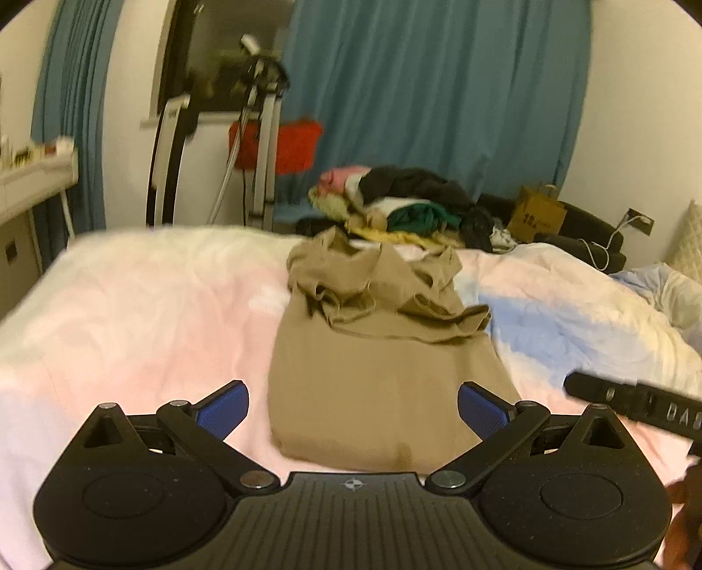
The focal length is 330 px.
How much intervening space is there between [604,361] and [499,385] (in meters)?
0.24

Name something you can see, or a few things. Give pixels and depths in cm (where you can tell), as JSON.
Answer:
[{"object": "tan garment", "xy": [377, 360]}, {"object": "metal stand", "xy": [263, 132], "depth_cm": 86.6}]

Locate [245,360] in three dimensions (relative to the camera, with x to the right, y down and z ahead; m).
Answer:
(-0.095, 0.045, 0.263)

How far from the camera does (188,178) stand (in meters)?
1.37

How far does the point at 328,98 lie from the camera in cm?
128.0

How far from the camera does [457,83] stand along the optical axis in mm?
1320

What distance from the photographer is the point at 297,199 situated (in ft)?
4.62

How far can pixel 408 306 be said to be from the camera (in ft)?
1.15

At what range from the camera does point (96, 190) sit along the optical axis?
120.1cm

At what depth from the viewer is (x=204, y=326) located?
288 mm

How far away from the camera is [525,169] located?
163.8cm

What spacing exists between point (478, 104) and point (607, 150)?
0.84 metres

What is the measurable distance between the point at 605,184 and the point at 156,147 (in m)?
2.27

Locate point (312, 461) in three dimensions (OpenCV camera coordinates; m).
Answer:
(-0.029, 0.099, 0.194)

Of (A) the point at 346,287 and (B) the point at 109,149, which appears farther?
(B) the point at 109,149

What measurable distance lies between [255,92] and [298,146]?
0.889 feet

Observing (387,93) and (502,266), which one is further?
(387,93)

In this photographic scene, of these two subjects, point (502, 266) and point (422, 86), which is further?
point (422, 86)
